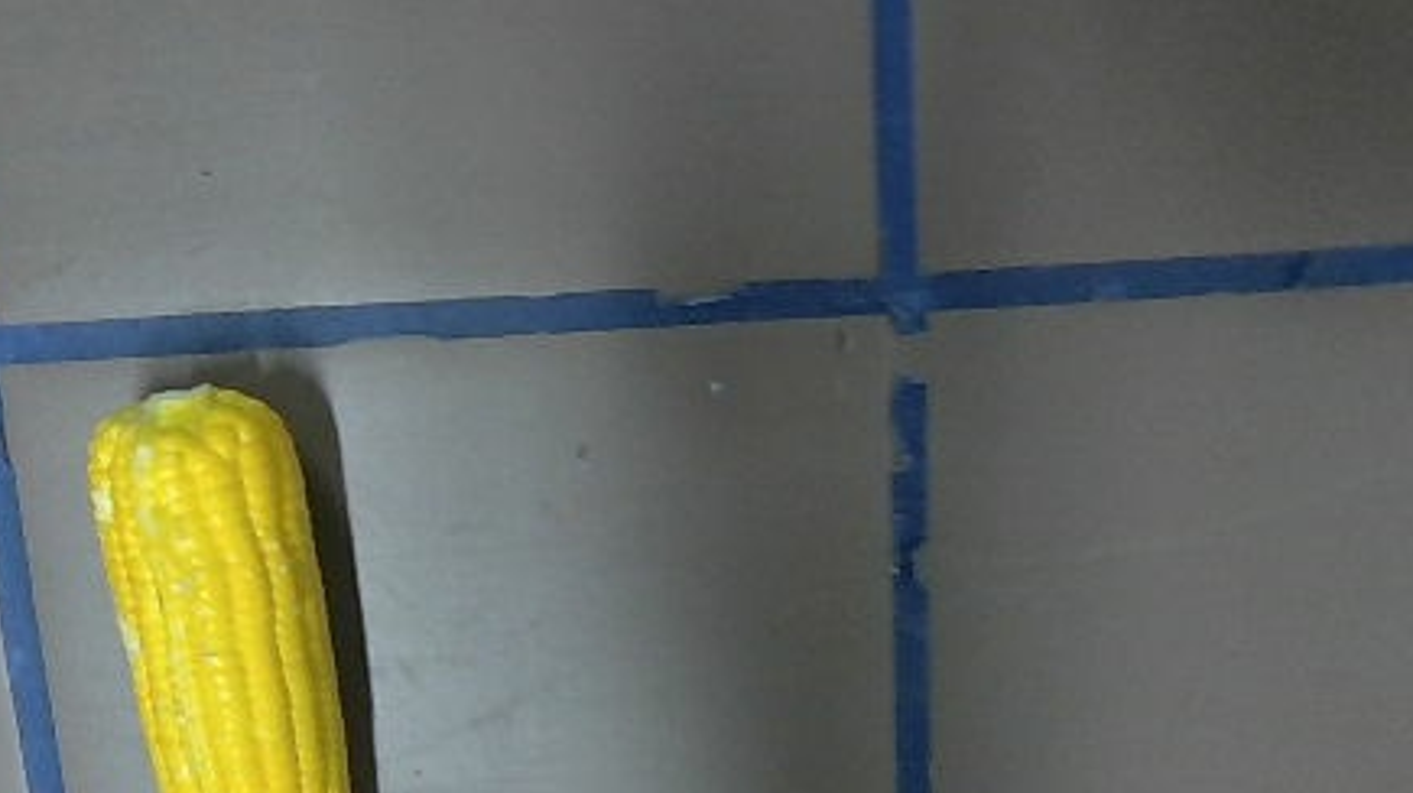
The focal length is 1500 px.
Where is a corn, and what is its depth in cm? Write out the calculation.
Position in the image: (196, 472)
Edges: (146, 750), (340, 706)
Apparent size = √((340 − 146)² + (750 − 706)²) = 199 px
Physical size ≈ 4.6 cm
Depth = focal length × physical size / apparent size = 1500 × 4.6 / 199 = 34.7 cm
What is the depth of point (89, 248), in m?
0.349
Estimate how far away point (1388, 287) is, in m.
0.362
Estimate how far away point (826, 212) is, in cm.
35.3
